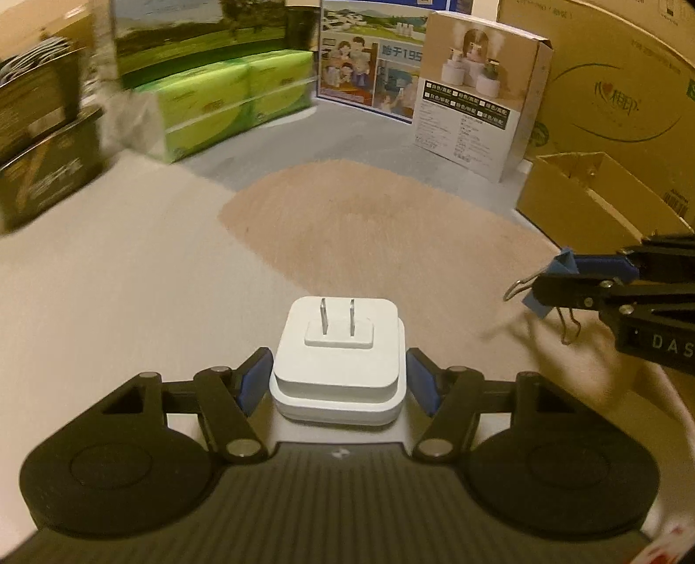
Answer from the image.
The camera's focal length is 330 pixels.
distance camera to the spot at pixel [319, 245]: 24.4cm
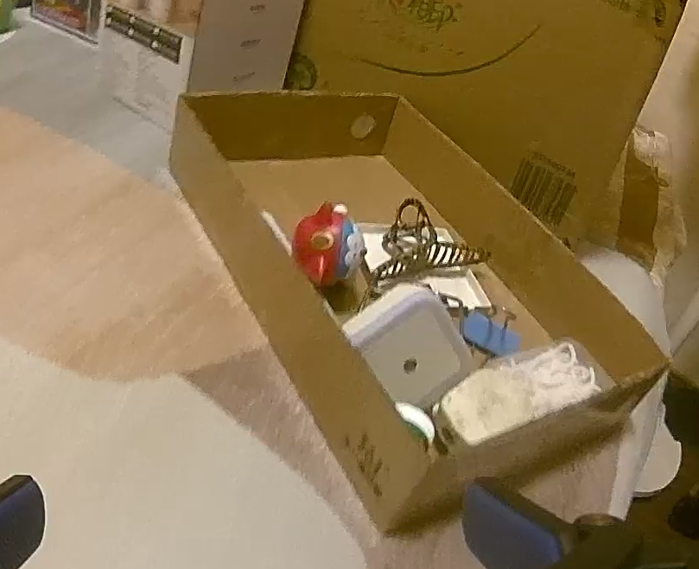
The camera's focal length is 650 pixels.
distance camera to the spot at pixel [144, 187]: 46.6cm
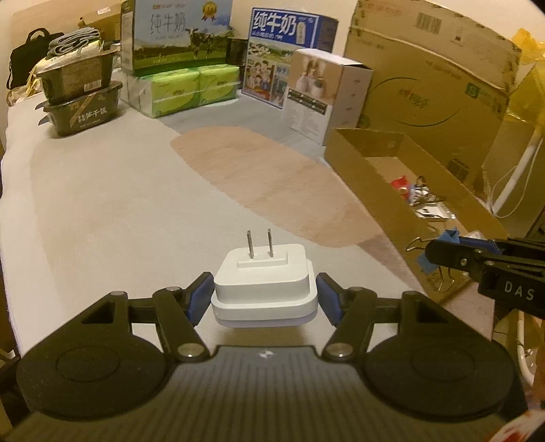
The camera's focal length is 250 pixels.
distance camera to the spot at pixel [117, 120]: 49.7cm
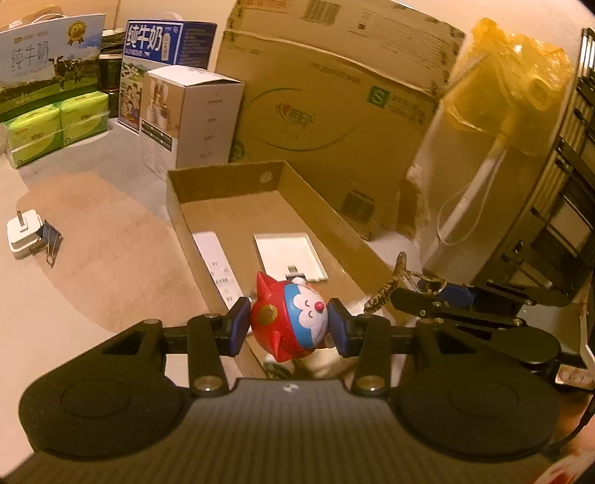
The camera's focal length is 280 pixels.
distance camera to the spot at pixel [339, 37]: 33.7cm
